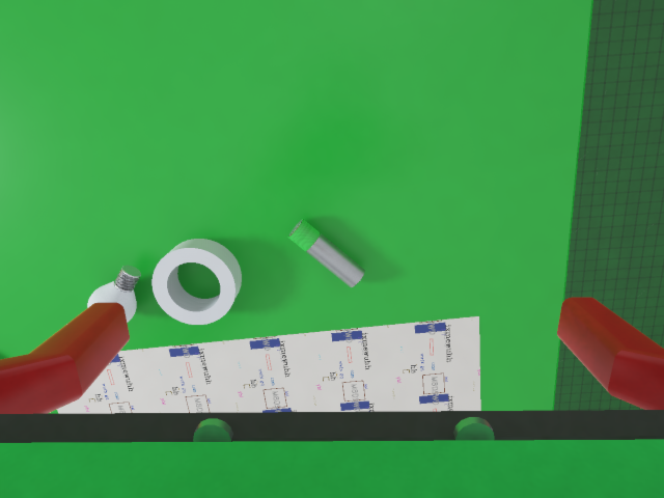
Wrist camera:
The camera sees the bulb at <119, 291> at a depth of 11 inches.
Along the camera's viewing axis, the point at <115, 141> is 10 inches out.
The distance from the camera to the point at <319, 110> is 10 inches.
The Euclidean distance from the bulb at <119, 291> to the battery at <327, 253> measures 5 inches.
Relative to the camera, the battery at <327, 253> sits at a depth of 11 inches.
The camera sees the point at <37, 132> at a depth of 10 inches.
